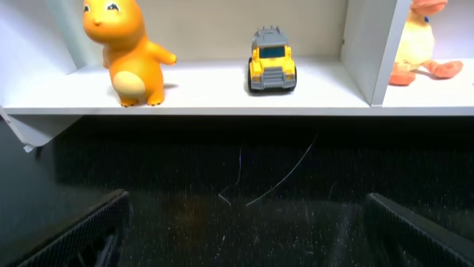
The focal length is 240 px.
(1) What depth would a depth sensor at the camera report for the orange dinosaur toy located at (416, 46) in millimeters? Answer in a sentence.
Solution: The depth is 301 millimetres.
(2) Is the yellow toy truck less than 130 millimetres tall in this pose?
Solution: Yes.
